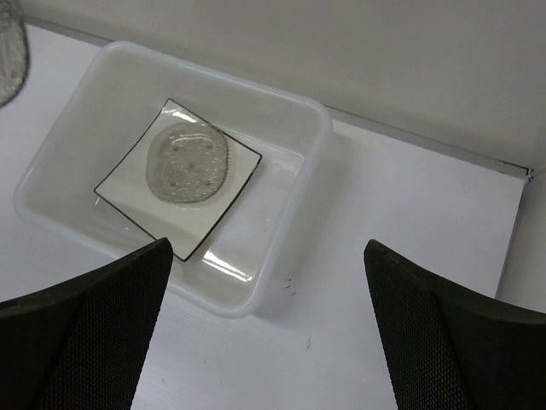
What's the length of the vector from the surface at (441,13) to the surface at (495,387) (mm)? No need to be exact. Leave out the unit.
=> 389
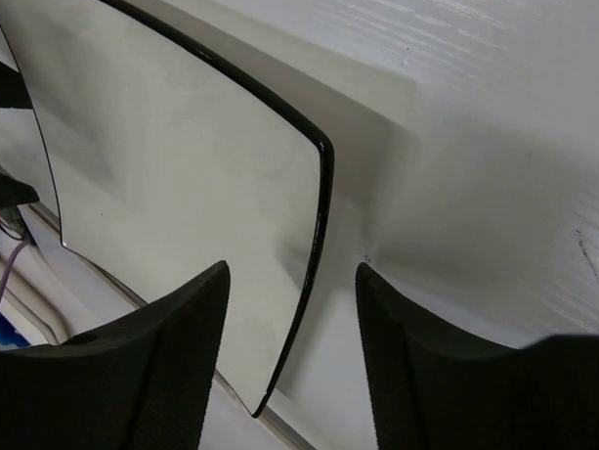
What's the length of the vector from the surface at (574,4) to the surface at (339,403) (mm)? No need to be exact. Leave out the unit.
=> 212
